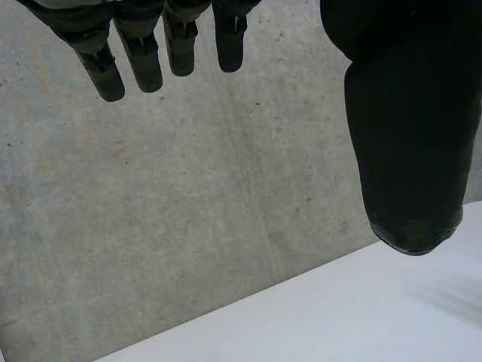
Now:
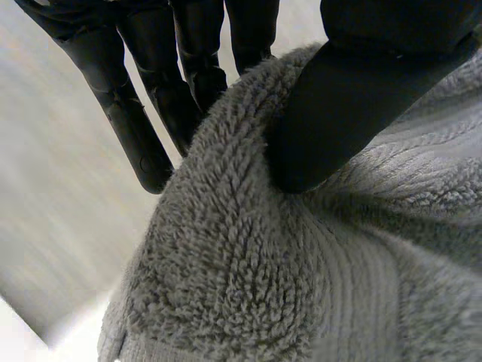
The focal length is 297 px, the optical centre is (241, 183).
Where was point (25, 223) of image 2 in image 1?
[46, 280]
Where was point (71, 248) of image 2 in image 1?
[77, 312]
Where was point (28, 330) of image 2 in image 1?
out of view
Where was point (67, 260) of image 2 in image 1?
[70, 323]
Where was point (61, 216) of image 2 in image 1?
[78, 279]
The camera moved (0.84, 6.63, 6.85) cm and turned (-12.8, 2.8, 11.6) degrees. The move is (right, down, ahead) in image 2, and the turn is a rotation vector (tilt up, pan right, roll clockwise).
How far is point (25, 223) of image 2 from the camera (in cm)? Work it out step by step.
Same point in image 1: (46, 280)
Lens distortion: small
Without the rotation = (46, 280) rotated by (12.8, -2.8, -11.6) degrees = (54, 250)
Parallax in x = 54 - 25 = 29 px
Pixels from centre = 54 - 241 = -187 px
Depth = (focal length · move right - pixels from centre · move ahead) / parallax = (297 · 0.84 - (-187) · 6.85) / 29 = (249.48 - (-1280.95)) / 29 = 1530.43 / 29 = 52.8 cm
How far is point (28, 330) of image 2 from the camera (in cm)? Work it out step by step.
Same point in image 1: out of view, so can't triangulate
Depth by eye ≈ 54.0 cm
